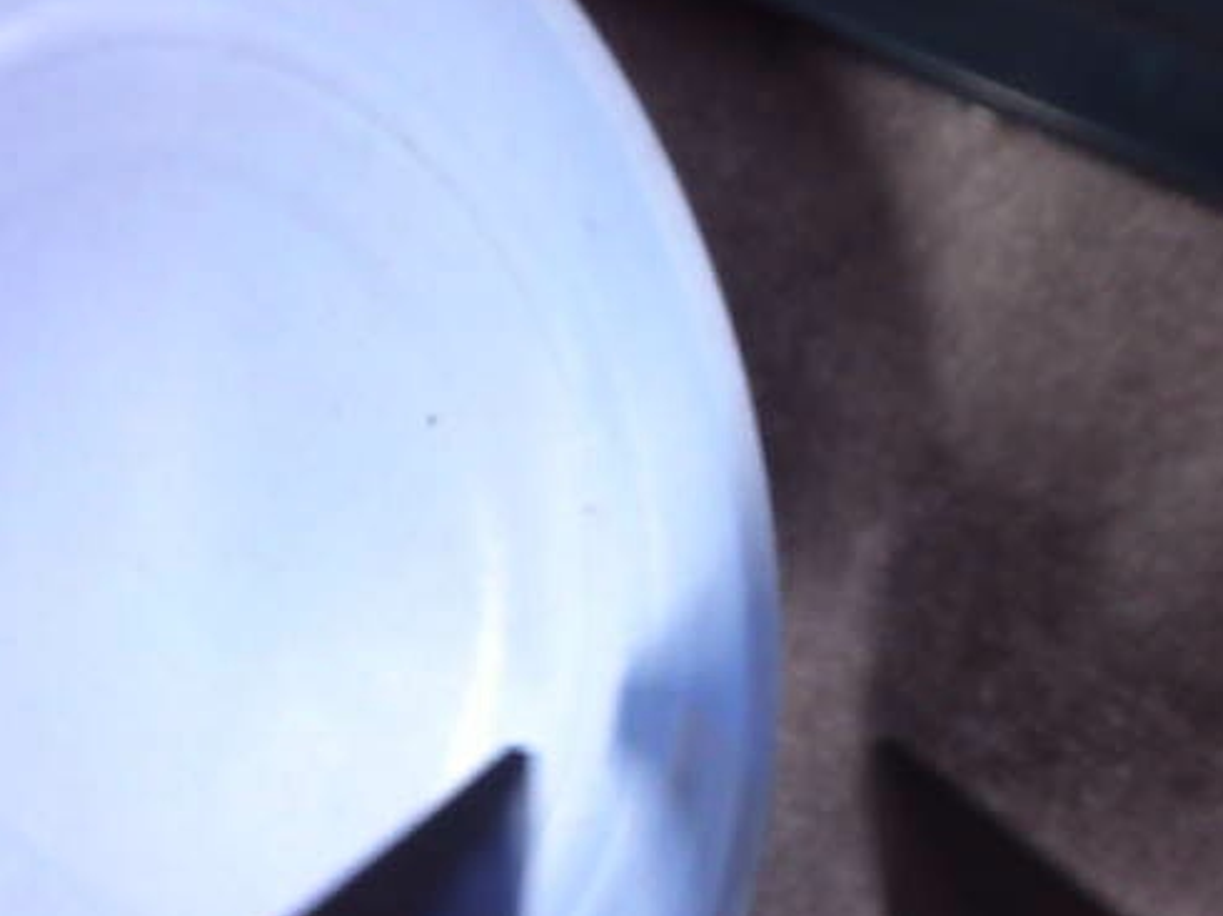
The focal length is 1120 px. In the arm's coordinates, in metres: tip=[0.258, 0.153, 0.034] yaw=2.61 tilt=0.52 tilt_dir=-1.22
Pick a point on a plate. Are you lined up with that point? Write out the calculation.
Plate: pixel (323, 472)
Where the gripper would land: (718, 769)
Gap right in the image ≈ -0.054 m
Gap up in the image ≈ 0.033 m
Image right, in the arm's axes = (cos(yaw), sin(yaw)) = (cos(2.61), sin(2.61)) = (-0.862, 0.507)
Image up, in the arm's axes = (-sin(yaw), cos(yaw)) = (-0.507, -0.862)
Move = gap right × image right + gap up × image up = -0.054 × (-0.862, 0.507) + 0.033 × (-0.507, -0.862) = (0.030, -0.056) m
Goal = tip + move = (0.258, 0.153) + (0.030, -0.056) = (0.288, 0.097) m
Length of the move = √(0.030² + (-0.056)²) = 0.064 m
Lined up (within 0.02 m)? 0.064 ≥ 0.02, so no
